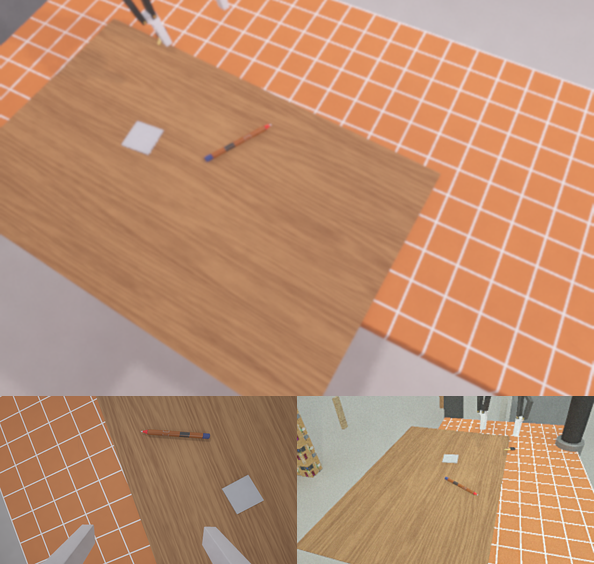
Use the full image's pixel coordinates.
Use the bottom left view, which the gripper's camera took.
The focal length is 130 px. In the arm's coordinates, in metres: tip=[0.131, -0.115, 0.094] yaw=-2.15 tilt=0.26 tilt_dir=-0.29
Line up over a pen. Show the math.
Pen: pixel (177, 434)
Going straight down, the gripper lands at: (154, 507)
Offset right in the image: about 0.037 m
Offset up in the image: about 0.126 m
Image right, in the arm's axes = (cos(yaw), sin(yaw)) = (cos(-2.15), sin(-2.15)) = (-0.547, -0.837)
Image up, in the arm's axes = (-sin(yaw), cos(yaw)) = (0.837, -0.547)
Move = offset right * image right + offset up * image up = 0.037 * (-0.547, -0.837) + 0.126 * (0.837, -0.547) = (0.085, -0.100) m
New position = tip + move = (0.131, -0.115) + (0.085, -0.100) = (0.216, -0.215) m
Distance to move = sqrt(0.085^2 + (-0.100)^2) = 0.131 m
Lined up already (within 0.02 m)? 0.131 >= 0.02, so no
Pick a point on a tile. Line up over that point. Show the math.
Tile: pixel (242, 494)
Going straight down, the gripper lands at: (154, 507)
Offset right in the image: about 0.143 m
Offset up in the image: about 0.026 m
Image right, in the arm's axes = (cos(yaw), sin(yaw)) = (cos(-2.15), sin(-2.15)) = (-0.547, -0.837)
Image up, in the arm's axes = (-sin(yaw), cos(yaw)) = (0.837, -0.547)
Move = offset right * image right + offset up * image up = 0.143 * (-0.547, -0.837) + 0.026 * (0.837, -0.547) = (-0.056, -0.134) m
New position = tip + move = (0.131, -0.115) + (-0.056, -0.134) = (0.075, -0.249) m
Distance to move = sqrt((-0.056)^2 + (-0.134)^2) = 0.145 m
Lined up already (within 0.02 m)? 0.145 >= 0.02, so no
